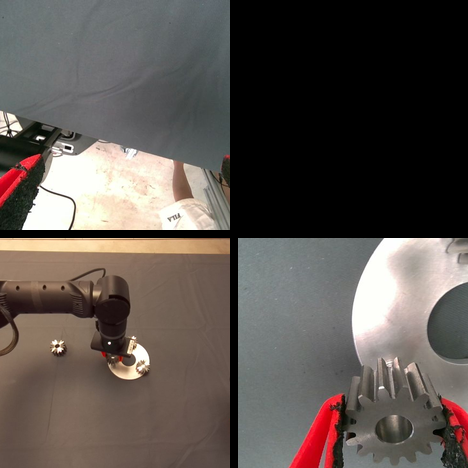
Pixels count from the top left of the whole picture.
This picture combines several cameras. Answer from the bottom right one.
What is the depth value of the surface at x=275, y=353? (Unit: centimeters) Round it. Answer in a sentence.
Looking through the camera, the surface at x=275, y=353 is about 14 centimeters away.

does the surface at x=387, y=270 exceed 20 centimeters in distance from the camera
no

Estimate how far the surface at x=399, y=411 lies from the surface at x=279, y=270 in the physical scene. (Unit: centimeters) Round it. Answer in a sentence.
The vector from the surface at x=279, y=270 to the surface at x=399, y=411 has a length of 10 centimeters.

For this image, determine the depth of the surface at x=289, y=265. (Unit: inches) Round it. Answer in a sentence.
The camera is separated from the surface at x=289, y=265 by 5 inches.

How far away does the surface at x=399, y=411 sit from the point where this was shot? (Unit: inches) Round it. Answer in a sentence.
From the viewpoint of this photo, the surface at x=399, y=411 is 3 inches away.

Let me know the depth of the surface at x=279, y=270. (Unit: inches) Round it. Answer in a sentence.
From the viewpoint of this photo, the surface at x=279, y=270 is 5 inches away.

